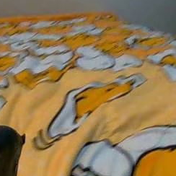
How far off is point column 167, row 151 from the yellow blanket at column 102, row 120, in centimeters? Point column 167, row 151 lies at a distance from the yellow blanket at column 102, row 120 of about 11.5 cm.
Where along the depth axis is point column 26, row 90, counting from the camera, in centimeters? From the lens, point column 26, row 90 is about 61.5 cm away.
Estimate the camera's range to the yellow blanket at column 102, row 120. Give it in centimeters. In this image, the depth of the yellow blanket at column 102, row 120 is roughly 48.1 cm.
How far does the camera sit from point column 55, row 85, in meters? The depth of point column 55, row 85 is 0.642 m.
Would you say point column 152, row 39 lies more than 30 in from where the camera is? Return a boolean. true
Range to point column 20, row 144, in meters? Looking through the camera, point column 20, row 144 is about 0.104 m away.
